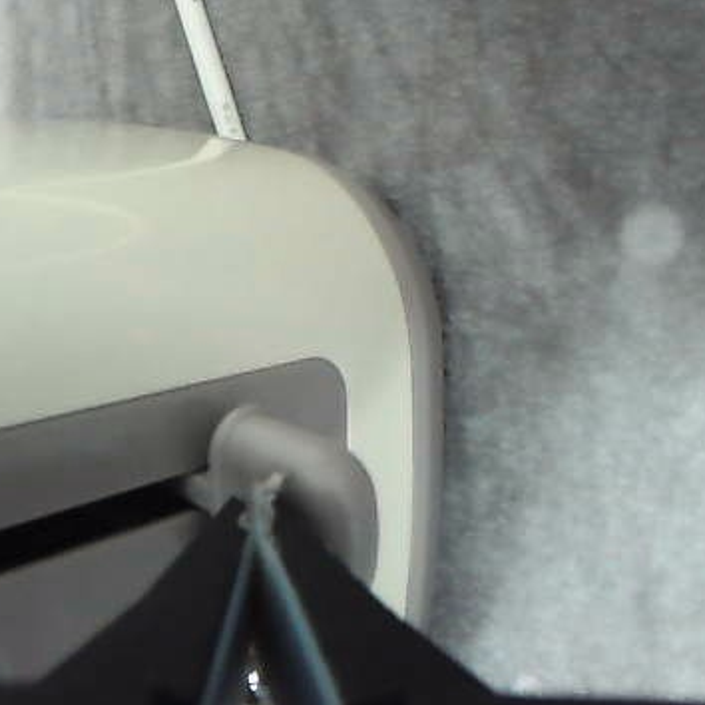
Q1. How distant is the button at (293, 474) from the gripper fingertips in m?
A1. 0.014 m.

